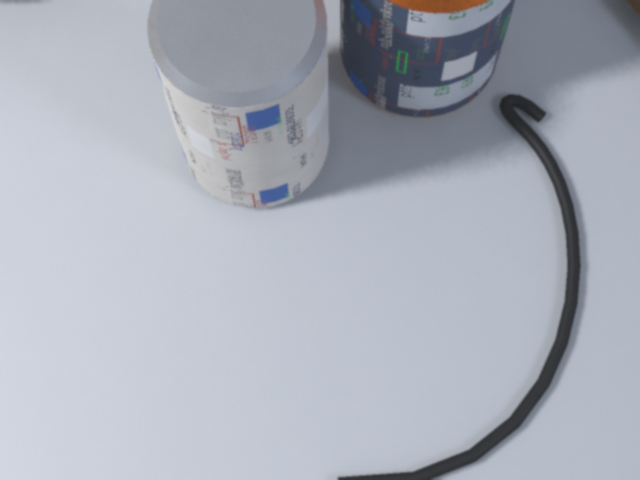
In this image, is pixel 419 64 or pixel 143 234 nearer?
pixel 419 64

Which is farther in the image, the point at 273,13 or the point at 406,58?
the point at 406,58

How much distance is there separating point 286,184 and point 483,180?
9.2 centimetres

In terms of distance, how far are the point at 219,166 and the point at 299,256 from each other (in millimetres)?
65

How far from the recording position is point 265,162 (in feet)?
1.645

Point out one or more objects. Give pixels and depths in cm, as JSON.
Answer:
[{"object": "can", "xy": [246, 93], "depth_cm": 44.3}]

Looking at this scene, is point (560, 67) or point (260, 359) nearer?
point (260, 359)

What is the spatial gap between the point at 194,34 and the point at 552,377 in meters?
0.212

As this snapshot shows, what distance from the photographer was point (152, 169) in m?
0.565

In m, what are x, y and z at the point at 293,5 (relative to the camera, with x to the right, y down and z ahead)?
(-0.010, -0.085, 0.452)

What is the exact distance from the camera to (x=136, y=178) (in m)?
0.563

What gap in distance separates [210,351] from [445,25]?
0.569 ft

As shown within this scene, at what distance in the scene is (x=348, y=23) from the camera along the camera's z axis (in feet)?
1.717

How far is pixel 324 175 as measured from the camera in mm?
563

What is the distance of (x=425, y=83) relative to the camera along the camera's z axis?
0.530 meters

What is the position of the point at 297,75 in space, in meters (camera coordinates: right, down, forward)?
(-0.008, -0.059, 0.447)

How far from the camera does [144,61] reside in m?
0.580

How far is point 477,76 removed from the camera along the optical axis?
1.780 feet
